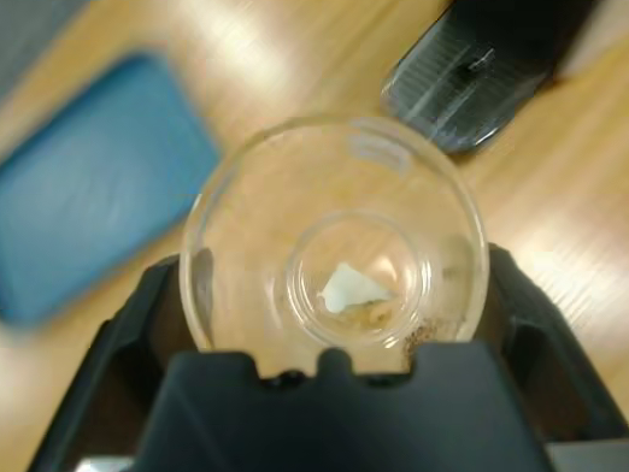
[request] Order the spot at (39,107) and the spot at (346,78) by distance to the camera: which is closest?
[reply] spot at (346,78)
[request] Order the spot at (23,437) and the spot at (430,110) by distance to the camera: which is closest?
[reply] spot at (430,110)
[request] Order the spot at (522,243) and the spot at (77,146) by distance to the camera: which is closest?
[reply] spot at (522,243)
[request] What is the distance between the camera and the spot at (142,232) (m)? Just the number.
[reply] 0.300
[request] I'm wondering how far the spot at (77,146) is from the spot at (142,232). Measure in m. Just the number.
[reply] 0.116
